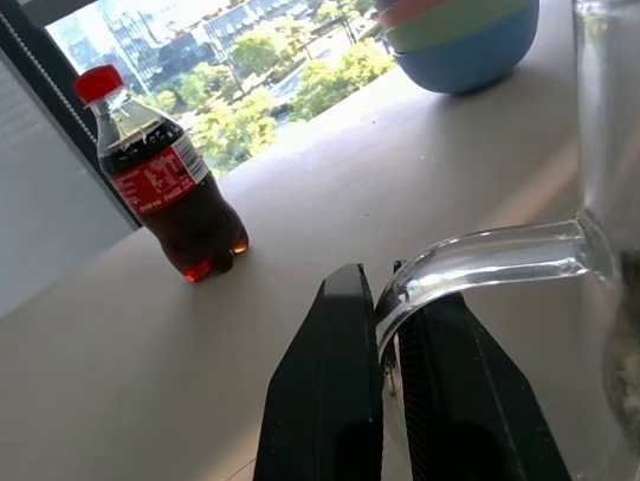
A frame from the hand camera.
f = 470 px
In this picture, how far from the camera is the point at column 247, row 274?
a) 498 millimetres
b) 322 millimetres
b) 322 millimetres
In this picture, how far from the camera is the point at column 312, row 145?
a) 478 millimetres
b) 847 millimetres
a) 478 millimetres
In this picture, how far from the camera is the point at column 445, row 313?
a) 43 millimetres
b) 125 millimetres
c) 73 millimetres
c) 73 millimetres
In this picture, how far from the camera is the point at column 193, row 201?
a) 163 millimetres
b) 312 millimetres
b) 312 millimetres
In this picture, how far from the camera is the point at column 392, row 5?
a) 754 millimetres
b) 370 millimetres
b) 370 millimetres
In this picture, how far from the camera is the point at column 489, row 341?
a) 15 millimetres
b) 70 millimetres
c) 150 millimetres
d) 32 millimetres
b) 70 millimetres
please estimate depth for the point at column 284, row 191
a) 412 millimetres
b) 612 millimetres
a) 412 millimetres
